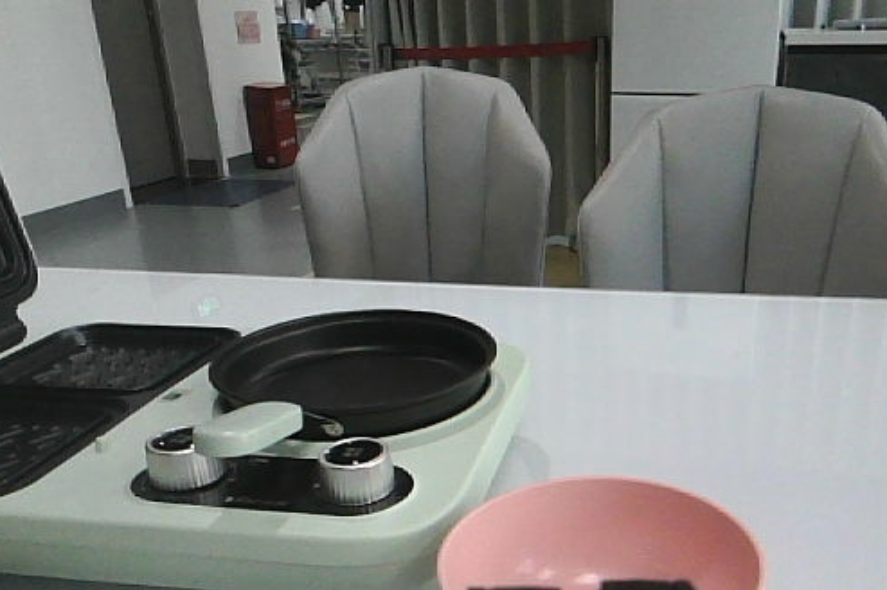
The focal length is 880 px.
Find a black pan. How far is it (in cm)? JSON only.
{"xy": [371, 373], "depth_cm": 55.6}
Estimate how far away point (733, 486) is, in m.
0.534
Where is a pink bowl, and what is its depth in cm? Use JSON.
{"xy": [571, 535], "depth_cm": 41.4}
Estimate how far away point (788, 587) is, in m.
0.438
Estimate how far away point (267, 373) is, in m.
0.547
